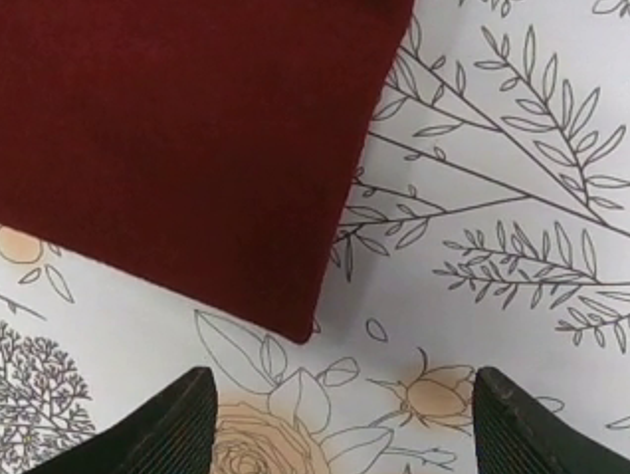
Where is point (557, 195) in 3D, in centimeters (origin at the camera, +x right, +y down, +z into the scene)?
(4.6, -0.8, 14.7)

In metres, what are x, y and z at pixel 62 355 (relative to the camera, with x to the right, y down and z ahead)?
(-0.063, 0.030, 0.195)

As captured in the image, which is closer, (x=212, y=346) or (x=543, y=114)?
(x=543, y=114)

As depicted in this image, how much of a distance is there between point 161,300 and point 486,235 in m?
0.076

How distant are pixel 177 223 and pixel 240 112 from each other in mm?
30

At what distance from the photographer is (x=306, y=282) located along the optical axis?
16.7 cm

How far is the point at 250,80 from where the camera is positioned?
0.499 ft

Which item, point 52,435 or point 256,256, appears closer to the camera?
point 256,256

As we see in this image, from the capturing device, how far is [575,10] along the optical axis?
135 mm

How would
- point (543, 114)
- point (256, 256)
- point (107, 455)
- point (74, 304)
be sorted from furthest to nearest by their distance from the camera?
point (74, 304)
point (256, 256)
point (543, 114)
point (107, 455)

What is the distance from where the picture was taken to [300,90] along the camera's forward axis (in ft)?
0.494

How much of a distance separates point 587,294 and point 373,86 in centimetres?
5.9

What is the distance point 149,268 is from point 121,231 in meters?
0.010

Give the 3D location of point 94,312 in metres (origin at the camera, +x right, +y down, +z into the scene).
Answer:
(-0.053, 0.018, 0.187)

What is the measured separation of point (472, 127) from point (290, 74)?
3.6 cm

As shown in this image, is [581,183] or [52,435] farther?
[52,435]

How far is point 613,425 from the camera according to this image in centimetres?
16.2

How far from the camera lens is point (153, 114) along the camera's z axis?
16.1 cm

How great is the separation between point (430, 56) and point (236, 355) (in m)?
0.081

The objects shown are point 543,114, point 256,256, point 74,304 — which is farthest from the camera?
point 74,304

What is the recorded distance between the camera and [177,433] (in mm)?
117

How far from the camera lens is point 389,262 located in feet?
0.531

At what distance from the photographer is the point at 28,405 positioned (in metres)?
0.205
